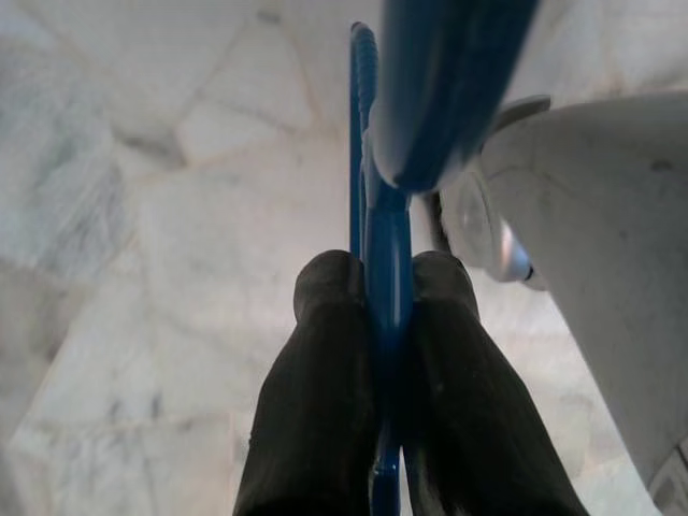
**farther from camera: the floor at (129, 216) or pixel (381, 253)?**
the floor at (129, 216)

**In the actual world, pixel (77, 249) is how far from pixel (103, 195)? (in centimeters)**
9.8 cm

**Depth estimate for pixel (77, 249), please. (in centimeters)**
66.9 cm

